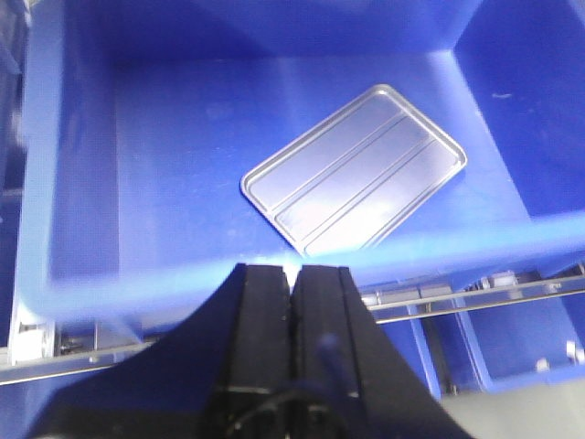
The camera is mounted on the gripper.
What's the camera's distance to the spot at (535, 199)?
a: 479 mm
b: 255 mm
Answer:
a
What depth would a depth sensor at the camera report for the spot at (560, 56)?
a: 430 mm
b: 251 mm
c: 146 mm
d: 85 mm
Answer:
a
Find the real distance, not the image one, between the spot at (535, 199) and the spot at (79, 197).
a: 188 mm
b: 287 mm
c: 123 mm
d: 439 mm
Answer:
d
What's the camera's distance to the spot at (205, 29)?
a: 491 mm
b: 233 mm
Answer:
a
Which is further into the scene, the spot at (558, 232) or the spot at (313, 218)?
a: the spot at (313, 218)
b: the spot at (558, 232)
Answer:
a
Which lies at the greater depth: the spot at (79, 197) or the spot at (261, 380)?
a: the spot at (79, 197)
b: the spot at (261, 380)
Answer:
a
